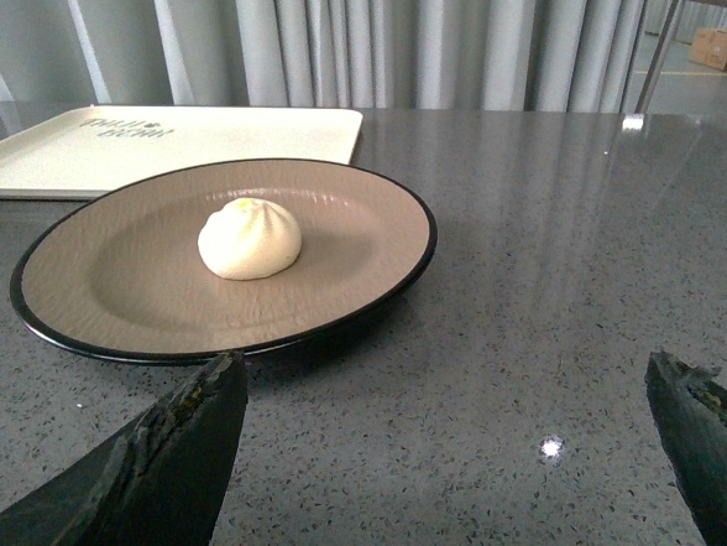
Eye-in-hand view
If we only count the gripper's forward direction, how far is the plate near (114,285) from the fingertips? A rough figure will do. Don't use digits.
Fourteen centimetres
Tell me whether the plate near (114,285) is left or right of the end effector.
Left
